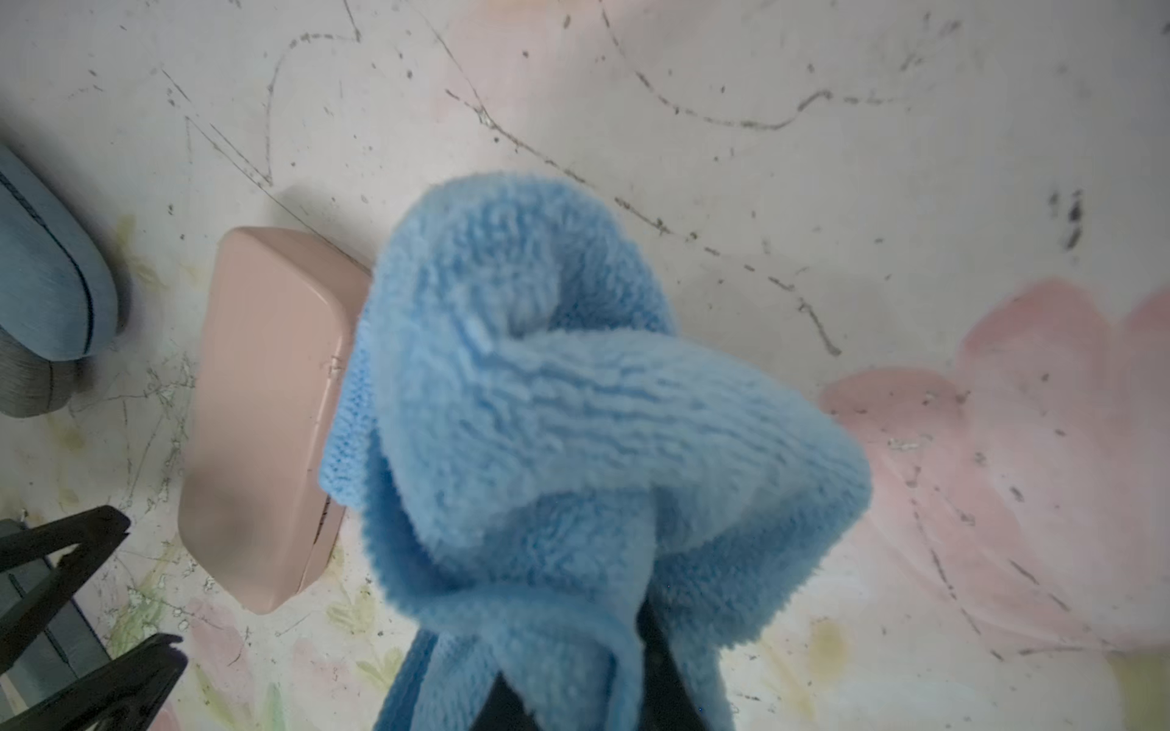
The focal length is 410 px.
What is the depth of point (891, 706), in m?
0.137
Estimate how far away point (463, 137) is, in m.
0.148
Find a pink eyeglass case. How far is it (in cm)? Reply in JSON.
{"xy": [258, 516], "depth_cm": 18.1}
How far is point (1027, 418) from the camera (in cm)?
11.1
